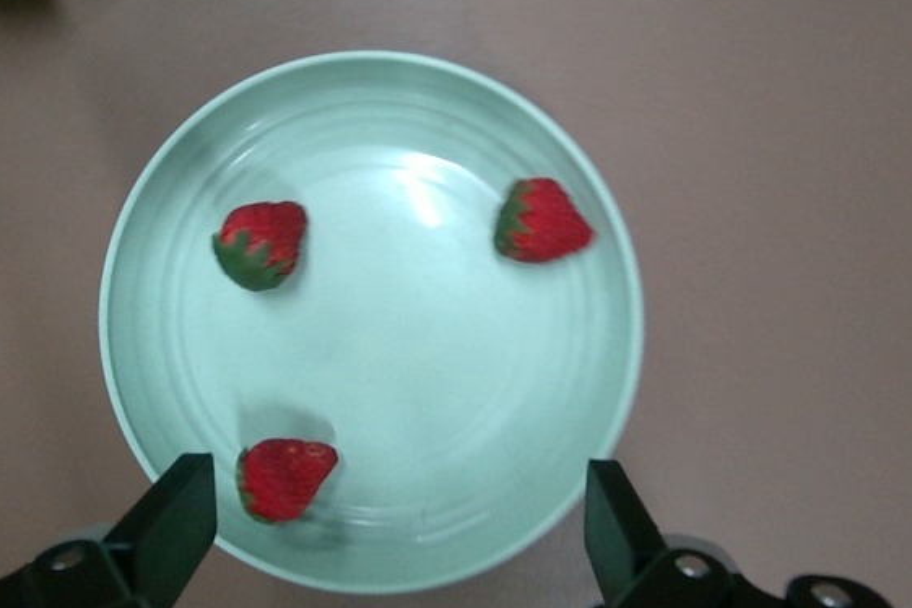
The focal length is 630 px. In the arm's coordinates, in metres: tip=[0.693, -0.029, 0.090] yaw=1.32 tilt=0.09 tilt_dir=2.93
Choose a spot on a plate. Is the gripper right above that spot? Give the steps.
Plate: at (465, 374)
Spot straight below the gripper: (416, 411)
Error right in the image ≈ 0.020 m
Error up in the image ≈ 0.014 m
Image right, in the arm's axes = (cos(yaw), sin(yaw)) = (cos(1.32), sin(1.32)) = (0.248, 0.969)
Image up, in the arm's axes = (-sin(yaw), cos(yaw)) = (-0.969, 0.248)
Move = error right * image right + error up * image up = 0.020 * (0.248, 0.969) + 0.014 * (-0.969, 0.248) = (-0.009, 0.023) m
Target = tip + move = (0.693, -0.029) + (-0.009, 0.023) = (0.684, -0.006) m
Distance to move = sqrt((-0.009)^2 + 0.023^2) = 0.025 m
Lined up (within 0.02 m)? 0.025 >= 0.02, so no
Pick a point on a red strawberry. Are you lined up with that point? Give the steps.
Red strawberry: at (542, 228)
Spot straight below the gripper: (416, 411)
Error right in the image ≈ 0.048 m
Error up in the image ≈ 0.071 m
Image right, in the arm's axes = (cos(yaw), sin(yaw)) = (cos(1.32), sin(1.32)) = (0.248, 0.969)
Image up, in the arm's axes = (-sin(yaw), cos(yaw)) = (-0.969, 0.248)
Move = error right * image right + error up * image up = 0.048 * (0.248, 0.969) + 0.071 * (-0.969, 0.248) = (-0.057, 0.064) m
Target = tip + move = (0.693, -0.029) + (-0.057, 0.064) = (0.636, 0.035) m
Distance to move = sqrt((-0.057)^2 + 0.064^2) = 0.086 m
Lined up (within 0.02 m)? 0.086 >= 0.02, so no
